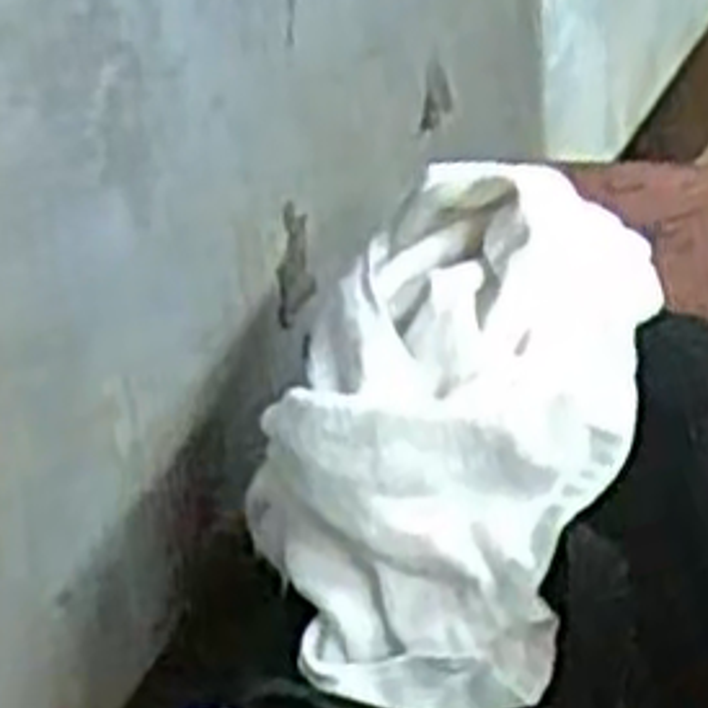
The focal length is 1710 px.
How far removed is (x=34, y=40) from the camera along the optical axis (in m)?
0.64

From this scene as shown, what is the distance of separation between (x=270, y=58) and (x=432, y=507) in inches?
9.41

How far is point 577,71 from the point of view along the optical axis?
3.808 feet

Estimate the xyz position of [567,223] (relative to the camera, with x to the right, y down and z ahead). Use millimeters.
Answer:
(92, -56, 736)

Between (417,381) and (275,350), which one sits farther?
(275,350)

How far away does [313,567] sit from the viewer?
0.72m

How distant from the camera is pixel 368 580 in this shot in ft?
2.33

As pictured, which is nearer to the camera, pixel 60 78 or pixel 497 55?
pixel 60 78

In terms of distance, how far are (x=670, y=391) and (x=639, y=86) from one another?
1.929ft

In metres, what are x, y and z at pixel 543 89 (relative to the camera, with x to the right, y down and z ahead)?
(0.129, -0.180, 1.153)

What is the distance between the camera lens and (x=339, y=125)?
2.812 ft

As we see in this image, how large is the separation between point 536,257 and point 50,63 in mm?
222

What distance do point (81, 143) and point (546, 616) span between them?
0.26 meters

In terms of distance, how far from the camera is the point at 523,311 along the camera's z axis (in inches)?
28.53

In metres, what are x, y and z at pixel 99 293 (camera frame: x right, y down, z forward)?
(-0.108, -0.026, 0.725)

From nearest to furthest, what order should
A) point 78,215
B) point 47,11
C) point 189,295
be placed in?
point 47,11, point 78,215, point 189,295

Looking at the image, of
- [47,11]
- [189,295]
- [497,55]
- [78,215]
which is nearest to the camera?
[47,11]

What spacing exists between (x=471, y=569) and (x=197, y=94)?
244mm

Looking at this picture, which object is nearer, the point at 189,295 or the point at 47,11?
the point at 47,11

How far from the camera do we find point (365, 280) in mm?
767

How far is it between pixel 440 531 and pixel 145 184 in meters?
0.20

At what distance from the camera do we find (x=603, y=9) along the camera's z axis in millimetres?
1197

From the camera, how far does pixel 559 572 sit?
68.9 cm
